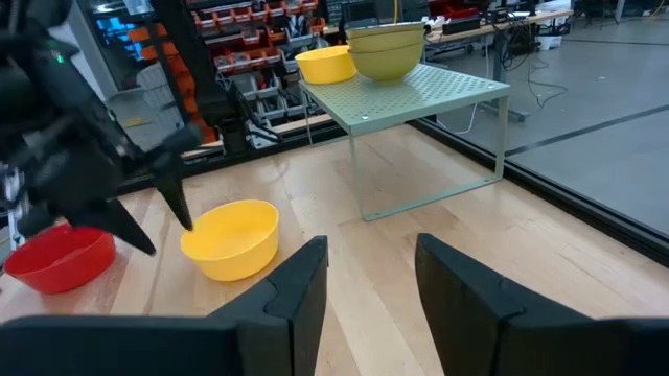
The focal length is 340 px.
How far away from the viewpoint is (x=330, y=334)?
307mm

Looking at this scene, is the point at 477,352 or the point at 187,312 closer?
the point at 477,352

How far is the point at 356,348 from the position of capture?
291 mm

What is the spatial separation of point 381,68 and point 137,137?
3.451 meters

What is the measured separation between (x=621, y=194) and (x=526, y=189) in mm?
1784

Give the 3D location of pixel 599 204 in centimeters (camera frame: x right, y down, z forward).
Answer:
(29.8, 1.6, 37.7)

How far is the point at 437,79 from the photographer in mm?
503

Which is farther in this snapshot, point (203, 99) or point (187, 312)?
point (203, 99)

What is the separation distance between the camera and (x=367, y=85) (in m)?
0.548

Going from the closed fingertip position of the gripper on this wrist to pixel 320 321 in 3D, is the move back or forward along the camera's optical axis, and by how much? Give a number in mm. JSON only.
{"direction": "back", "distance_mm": 21}

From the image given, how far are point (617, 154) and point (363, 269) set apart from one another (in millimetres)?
2477

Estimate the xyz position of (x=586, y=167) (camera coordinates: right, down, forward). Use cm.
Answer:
(152.1, -13.4, 202.1)

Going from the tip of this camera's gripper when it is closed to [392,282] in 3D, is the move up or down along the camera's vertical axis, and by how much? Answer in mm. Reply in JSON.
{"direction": "down", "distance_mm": 78}

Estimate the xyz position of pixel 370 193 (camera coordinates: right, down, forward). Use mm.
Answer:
(53, 6, 514)

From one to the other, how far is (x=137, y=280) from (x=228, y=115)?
34.5cm

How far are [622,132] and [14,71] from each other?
3.082 metres

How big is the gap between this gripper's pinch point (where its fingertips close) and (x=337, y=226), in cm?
34.6

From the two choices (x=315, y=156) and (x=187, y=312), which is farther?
(x=315, y=156)

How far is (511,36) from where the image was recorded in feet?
8.945

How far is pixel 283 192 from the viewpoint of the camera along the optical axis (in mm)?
561

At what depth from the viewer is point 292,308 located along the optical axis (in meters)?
0.061

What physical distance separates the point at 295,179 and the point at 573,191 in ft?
1.338

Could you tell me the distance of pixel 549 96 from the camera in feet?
10.337

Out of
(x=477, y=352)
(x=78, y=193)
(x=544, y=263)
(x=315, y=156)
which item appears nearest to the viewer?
(x=477, y=352)

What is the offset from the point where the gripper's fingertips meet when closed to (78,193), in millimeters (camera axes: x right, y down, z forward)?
(-215, -15, 158)

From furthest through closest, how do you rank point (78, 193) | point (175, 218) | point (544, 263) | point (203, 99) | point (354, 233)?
point (203, 99), point (175, 218), point (354, 233), point (544, 263), point (78, 193)

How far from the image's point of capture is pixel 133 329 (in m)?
0.034
